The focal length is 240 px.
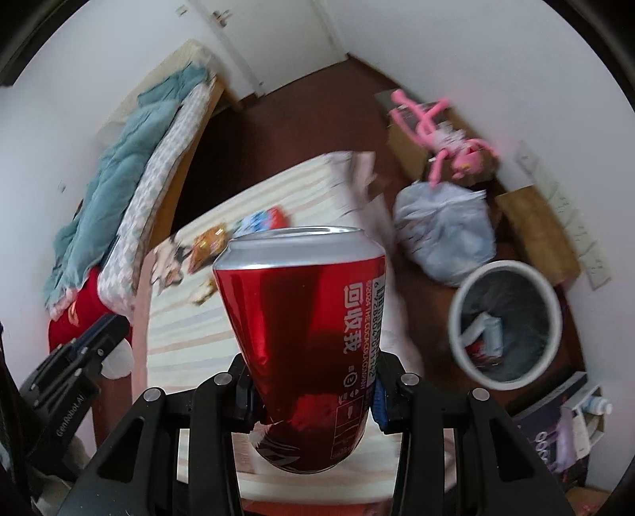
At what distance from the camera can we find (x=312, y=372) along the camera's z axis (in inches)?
2.81

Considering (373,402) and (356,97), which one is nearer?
(373,402)

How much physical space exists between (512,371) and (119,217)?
4.181ft

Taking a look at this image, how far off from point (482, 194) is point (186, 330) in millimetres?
777

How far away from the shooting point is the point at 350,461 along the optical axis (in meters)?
0.219

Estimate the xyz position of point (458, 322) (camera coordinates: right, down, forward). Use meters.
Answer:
(0.258, 0.093, 0.380)

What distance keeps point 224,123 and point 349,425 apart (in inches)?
95.32

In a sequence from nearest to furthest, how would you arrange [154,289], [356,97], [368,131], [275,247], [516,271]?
[275,247] < [516,271] < [154,289] < [368,131] < [356,97]

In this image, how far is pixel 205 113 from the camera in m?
1.174

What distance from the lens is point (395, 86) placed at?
1.136 m

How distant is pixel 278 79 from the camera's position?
1.727 metres

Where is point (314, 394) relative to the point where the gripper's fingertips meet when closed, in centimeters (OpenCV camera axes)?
(-0.1, 0.5, -5.5)

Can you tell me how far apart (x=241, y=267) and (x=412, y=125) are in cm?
98.2

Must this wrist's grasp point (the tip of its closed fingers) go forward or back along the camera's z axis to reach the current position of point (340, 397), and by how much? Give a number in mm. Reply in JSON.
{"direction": "back", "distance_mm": 53}

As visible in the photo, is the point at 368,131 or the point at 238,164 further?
the point at 238,164

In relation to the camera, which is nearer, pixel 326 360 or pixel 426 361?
pixel 326 360

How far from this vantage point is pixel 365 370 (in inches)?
3.08

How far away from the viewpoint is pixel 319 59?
1607 millimetres

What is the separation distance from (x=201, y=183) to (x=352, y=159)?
1367 mm

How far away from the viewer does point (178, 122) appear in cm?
101.8

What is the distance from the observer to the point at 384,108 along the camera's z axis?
3.198 feet

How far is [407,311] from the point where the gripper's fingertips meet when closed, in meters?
0.623

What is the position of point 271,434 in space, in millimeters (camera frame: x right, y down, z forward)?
(-17, 64, 80)

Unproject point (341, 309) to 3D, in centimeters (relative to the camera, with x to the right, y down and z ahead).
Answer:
(0.7, 1.1, 6.7)

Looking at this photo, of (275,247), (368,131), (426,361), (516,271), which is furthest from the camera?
(368,131)

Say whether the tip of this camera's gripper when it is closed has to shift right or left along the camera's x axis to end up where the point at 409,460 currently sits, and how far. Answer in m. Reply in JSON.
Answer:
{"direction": "right", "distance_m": 0.023}
